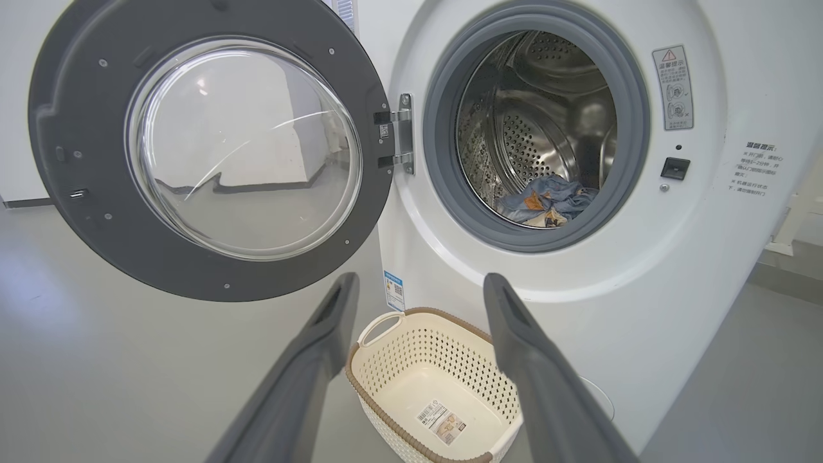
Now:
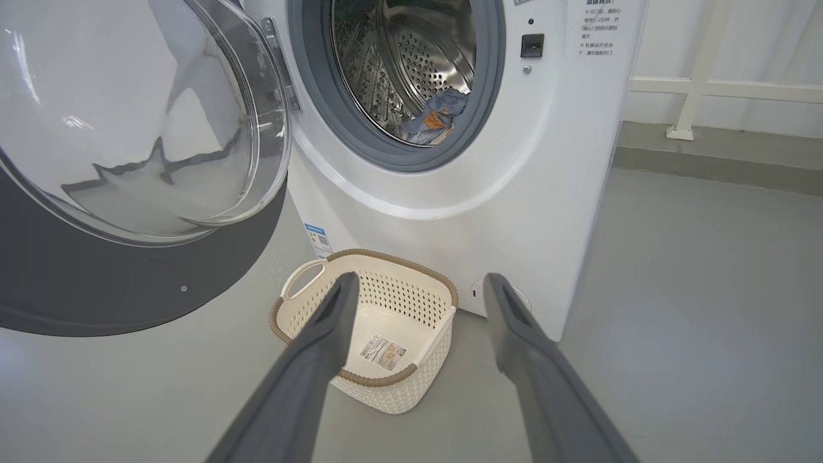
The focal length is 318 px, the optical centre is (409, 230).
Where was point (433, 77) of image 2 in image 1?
[531, 156]
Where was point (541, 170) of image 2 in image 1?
[661, 283]
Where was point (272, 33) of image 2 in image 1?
[408, 107]
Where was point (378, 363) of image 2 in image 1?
[435, 432]
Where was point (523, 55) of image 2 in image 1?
[663, 175]
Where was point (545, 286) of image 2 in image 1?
[637, 398]
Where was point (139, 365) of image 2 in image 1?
[206, 373]
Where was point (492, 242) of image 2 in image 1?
[587, 339]
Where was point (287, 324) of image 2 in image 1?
[358, 371]
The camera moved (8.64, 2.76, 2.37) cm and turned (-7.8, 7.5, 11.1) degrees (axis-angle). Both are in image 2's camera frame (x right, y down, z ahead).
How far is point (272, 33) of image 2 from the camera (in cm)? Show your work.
In image 1: (408, 107)
Lens distortion: small
Corrected for the turn = (408, 107) rotated by (7.8, -7.5, -11.1) degrees = (335, 59)
Disparity in x = 335 − 272 = 63 px
Pixels from centre = 335 − 409 = -74 px
Depth = (focal length × move right − pixels from centre × move ahead) ÷ disparity = (318 × 8.64 − (-74) × 2.37) ÷ 63 = (2747.52 − (-175.38)) ÷ 63 = 2922.9 ÷ 63 = 46.4 cm
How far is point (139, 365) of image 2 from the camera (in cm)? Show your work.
In image 1: (206, 373)
Lens distortion: too large to triangulate
Estimated depth ≈ 60.6 cm
